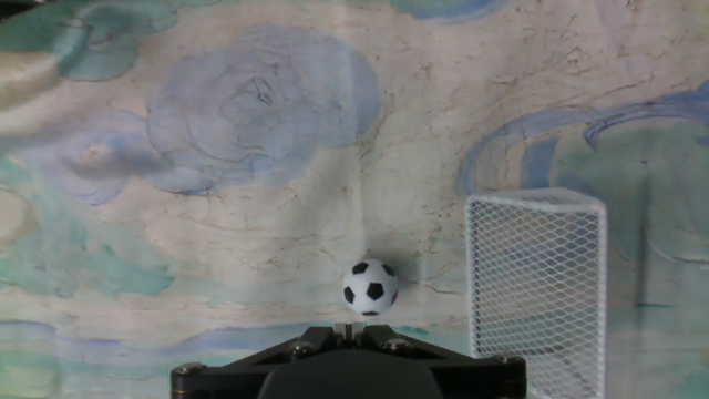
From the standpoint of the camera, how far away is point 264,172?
0.321 meters

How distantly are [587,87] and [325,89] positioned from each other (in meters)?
0.163

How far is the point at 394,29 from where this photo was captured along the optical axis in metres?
0.311

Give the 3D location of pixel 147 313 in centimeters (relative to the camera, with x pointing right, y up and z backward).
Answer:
(-14.0, -7.9, -33.5)

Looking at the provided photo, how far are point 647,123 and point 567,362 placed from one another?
0.528 feet

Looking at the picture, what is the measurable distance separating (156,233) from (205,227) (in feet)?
0.106

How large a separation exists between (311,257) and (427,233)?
0.077 metres

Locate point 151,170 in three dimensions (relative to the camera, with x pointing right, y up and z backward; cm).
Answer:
(-13.3, 1.6, -32.3)

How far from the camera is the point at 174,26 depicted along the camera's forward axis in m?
0.313

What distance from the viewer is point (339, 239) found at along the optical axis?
1.066 feet

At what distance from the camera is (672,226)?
318mm

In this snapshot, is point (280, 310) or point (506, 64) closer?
point (506, 64)

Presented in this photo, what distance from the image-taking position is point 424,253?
325 millimetres

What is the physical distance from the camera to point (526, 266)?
32.4 centimetres

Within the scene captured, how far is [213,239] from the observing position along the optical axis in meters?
0.327

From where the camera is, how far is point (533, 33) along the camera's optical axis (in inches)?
12.14

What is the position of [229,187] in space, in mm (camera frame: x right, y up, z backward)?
(-83, 4, -323)

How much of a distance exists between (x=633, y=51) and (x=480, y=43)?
3.65 inches

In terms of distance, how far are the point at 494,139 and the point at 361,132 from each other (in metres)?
0.084
